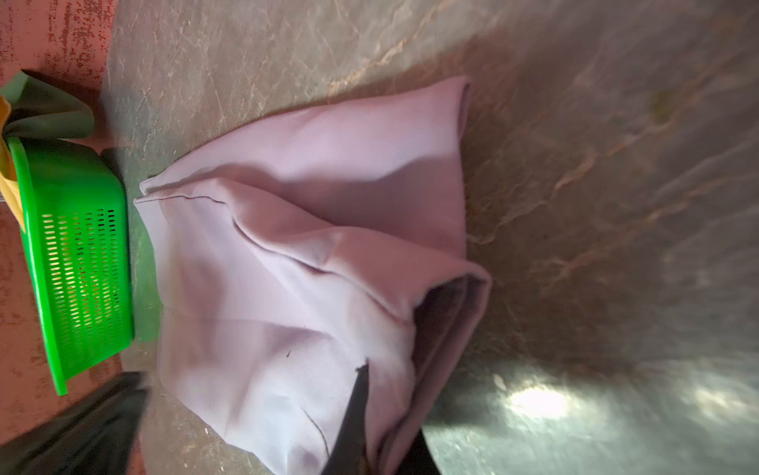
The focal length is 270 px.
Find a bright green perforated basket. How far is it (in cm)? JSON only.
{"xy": [72, 192], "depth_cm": 34.9}
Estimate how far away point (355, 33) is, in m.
0.13
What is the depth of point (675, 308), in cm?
7.5
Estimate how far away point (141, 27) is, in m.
0.29
